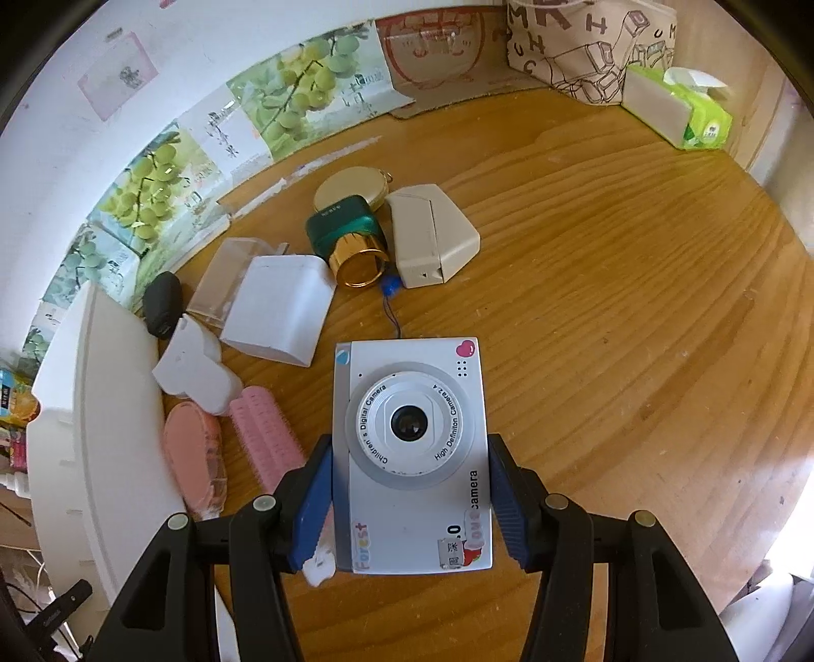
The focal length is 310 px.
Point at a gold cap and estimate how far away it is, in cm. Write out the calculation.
Position in the image: (357, 260)
Endpoints: (333, 271), (383, 246)
Apparent size = sqrt((383 - 333)**2 + (271 - 246)**2) = 56 px
Real size ~ 2.9 cm
Depth = focal length * real size / apparent size = 310 * 2.9 / 56 = 16.1 cm
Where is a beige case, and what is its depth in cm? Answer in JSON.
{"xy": [436, 240], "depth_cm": 15.3}
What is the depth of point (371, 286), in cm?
17.8
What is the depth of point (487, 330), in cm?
15.8
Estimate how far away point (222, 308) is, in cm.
16.5
